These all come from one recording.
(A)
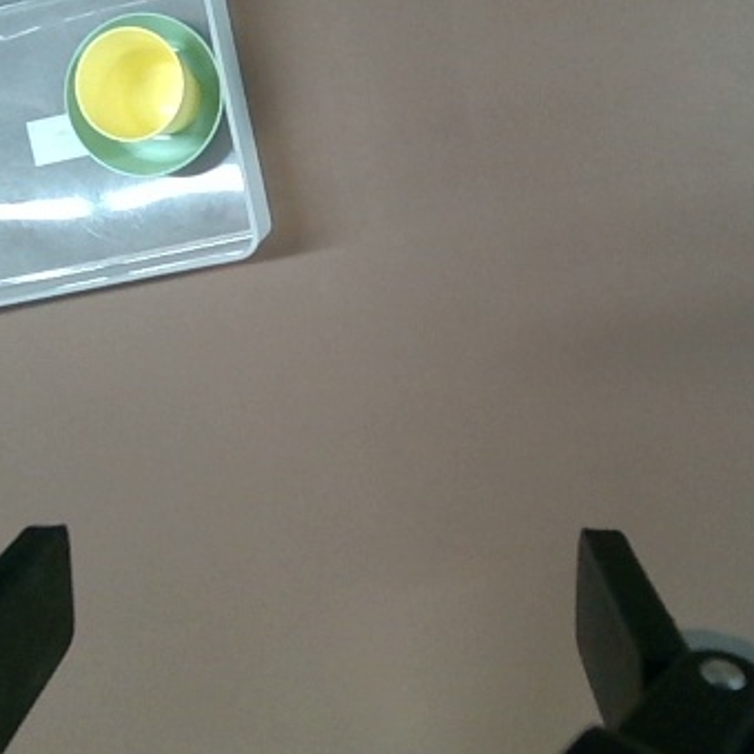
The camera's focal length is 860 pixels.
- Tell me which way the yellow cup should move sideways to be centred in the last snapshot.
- Right.
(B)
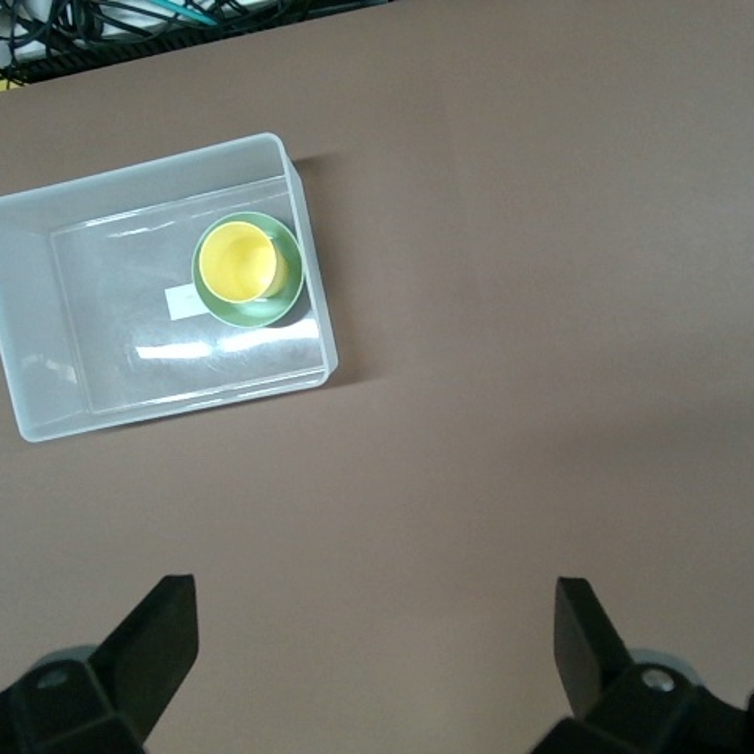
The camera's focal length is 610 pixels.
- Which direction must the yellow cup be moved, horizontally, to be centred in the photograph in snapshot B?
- Right.
